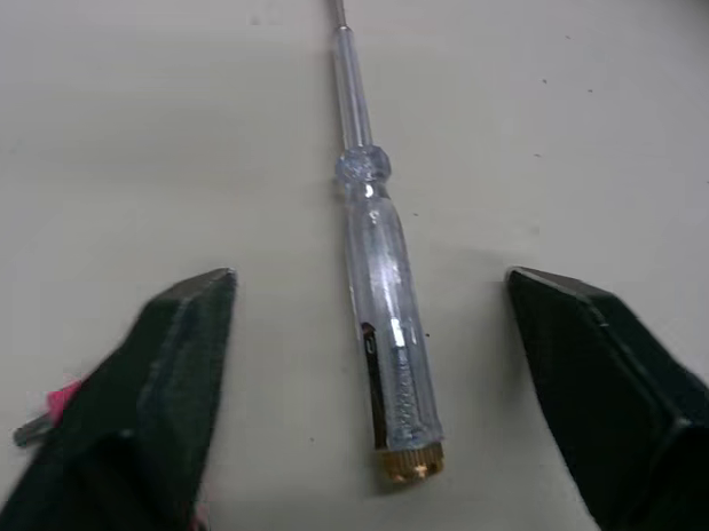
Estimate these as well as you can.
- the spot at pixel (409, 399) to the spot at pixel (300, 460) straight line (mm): 27
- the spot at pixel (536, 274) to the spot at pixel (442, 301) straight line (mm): 24
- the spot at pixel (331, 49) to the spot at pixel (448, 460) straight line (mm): 116
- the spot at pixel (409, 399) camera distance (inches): 3.6
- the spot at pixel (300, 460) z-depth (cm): 9.6
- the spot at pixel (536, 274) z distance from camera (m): 0.090
